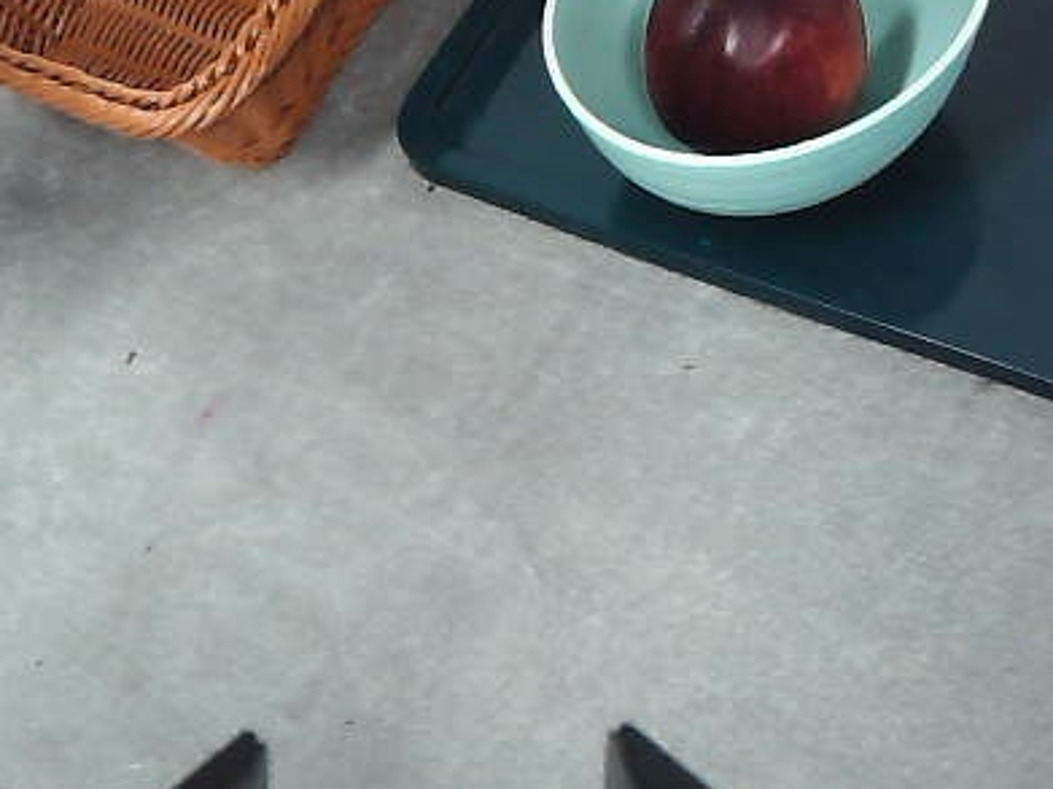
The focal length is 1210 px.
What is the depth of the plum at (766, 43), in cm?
33.4
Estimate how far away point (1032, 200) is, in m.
0.343
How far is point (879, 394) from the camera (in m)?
0.337
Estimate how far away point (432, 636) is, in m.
0.349
